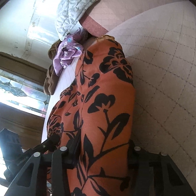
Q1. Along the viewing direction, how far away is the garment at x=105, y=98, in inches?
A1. 3.4

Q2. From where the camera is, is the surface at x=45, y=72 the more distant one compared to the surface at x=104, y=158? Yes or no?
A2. yes

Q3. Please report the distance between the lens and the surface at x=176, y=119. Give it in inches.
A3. 2.9

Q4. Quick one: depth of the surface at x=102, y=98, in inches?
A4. 3.5

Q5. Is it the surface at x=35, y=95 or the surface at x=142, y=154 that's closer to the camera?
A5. surface at x=142, y=154

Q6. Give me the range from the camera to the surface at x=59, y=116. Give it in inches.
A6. 7.5

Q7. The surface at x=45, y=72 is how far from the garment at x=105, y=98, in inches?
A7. 46.6

